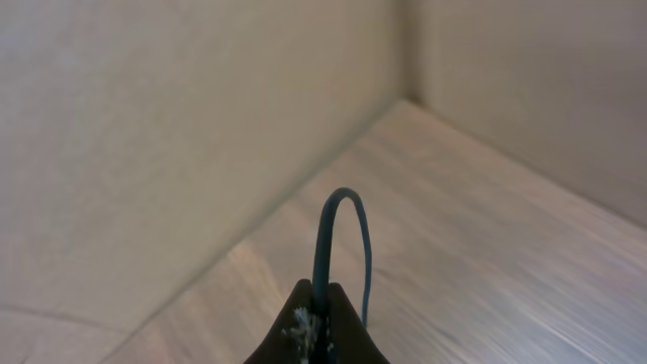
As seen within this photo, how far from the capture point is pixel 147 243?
1.442 feet

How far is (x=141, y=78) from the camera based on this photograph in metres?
0.326

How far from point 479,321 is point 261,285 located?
300 millimetres

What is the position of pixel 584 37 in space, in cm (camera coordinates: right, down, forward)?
(24.3, -13.5, 30.4)

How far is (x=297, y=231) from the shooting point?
1.723 feet

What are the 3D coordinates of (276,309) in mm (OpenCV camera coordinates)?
(-69, 182, 468)

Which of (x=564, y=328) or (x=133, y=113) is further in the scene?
(x=564, y=328)

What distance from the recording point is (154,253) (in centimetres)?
45.6

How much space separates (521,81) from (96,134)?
0.475 metres

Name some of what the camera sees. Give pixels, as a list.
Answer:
- thin dark cord (329, 243)

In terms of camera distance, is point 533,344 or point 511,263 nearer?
point 533,344

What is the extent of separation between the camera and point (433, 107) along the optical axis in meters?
0.572

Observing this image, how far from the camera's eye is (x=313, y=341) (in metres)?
0.072

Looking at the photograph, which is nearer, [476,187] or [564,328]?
[564,328]

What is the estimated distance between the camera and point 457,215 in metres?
0.466

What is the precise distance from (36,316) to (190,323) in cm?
18.4

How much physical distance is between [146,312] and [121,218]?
19.5 centimetres

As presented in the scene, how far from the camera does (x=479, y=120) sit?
0.497 meters
